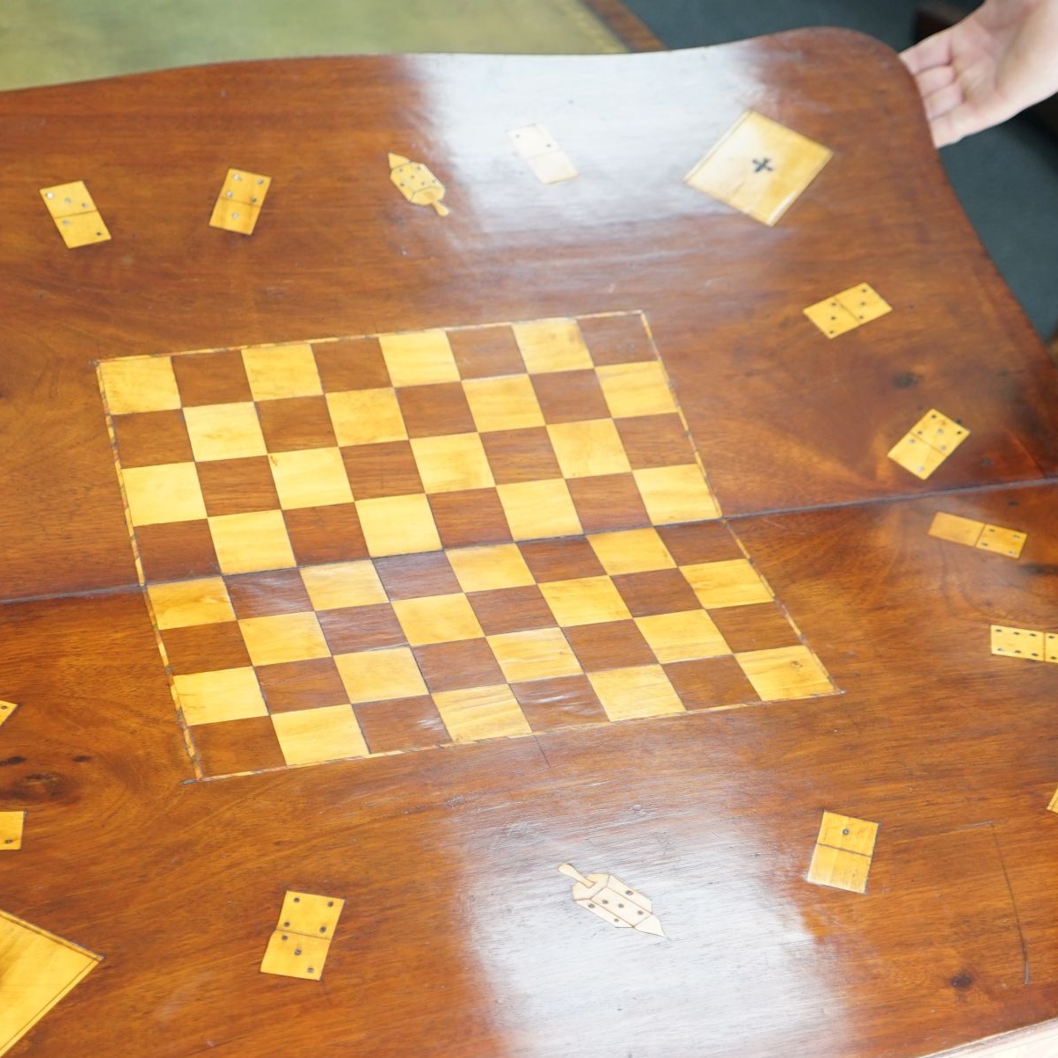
If I'm looking through this camera, how far away is the mahogany table top at (x=374, y=600)? -> About 134 cm.
Please compute the straight-line distance between the inlaid chessboard at (x=432, y=542) and the mahogany table top at (x=374, y=600). -> About 6 cm.
What's the range from the camera to the inlaid chessboard? -> About 138 cm.
How far away from the viewer does the spot at pixel (x=934, y=287) sit? -> About 154 cm.
